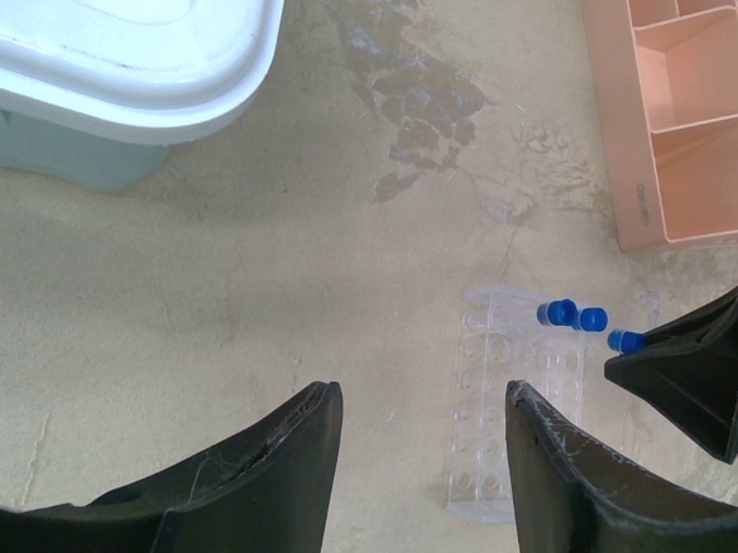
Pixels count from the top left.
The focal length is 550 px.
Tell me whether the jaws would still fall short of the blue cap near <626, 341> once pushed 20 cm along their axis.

no

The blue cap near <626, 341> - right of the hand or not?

yes

